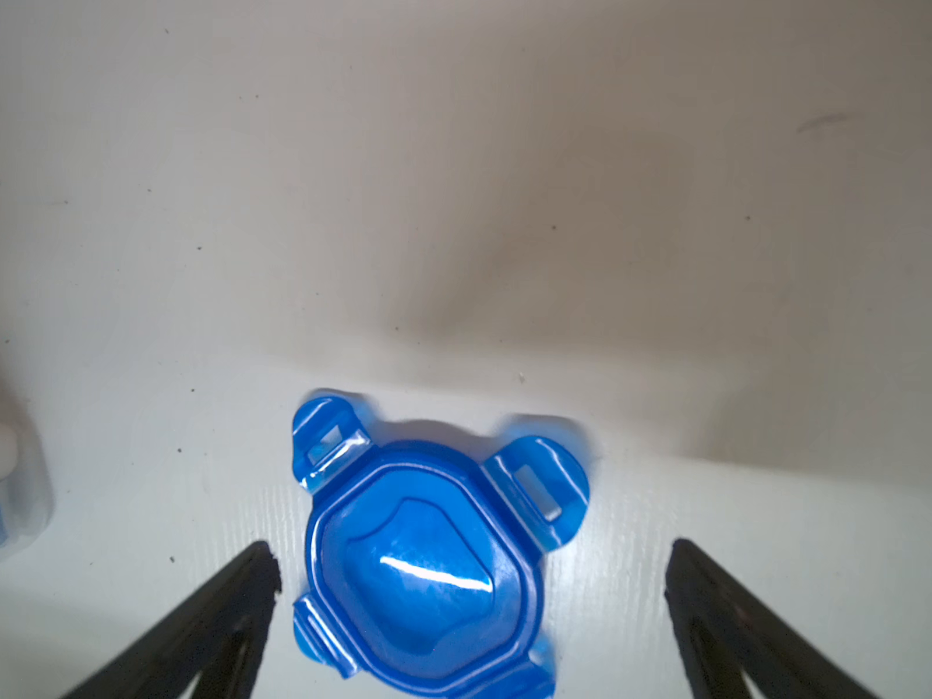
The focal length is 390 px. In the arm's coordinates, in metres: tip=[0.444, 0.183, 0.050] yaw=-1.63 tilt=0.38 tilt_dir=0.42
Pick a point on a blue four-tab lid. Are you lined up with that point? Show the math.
Blue four-tab lid: at (433, 530)
Where the gripper would land: (485, 495)
Gap right in the picture ≈ -0.018 m
Gap up in the picture ≈ -0.014 m
Picture right, in the arm's axes = (cos(yaw), sin(yaw)) = (cos(-1.63), sin(-1.63)) = (-0.059, -0.998)
Picture up, in the arm's axes = (-sin(yaw), cos(yaw)) = (0.998, -0.059)
Move = gap right × picture right + gap up × picture up = -0.018 × (-0.059, -0.998) + (-0.014) × (0.998, -0.059) = (-0.013, 0.019) m
Goal = tip + move = (0.444, 0.183) + (-0.013, 0.019) = (0.431, 0.202) m
Length of the move = √((-0.013)² + 0.019²) = 0.023 m
Lined up (within 0.02 m)? 0.023 ≥ 0.02, so no
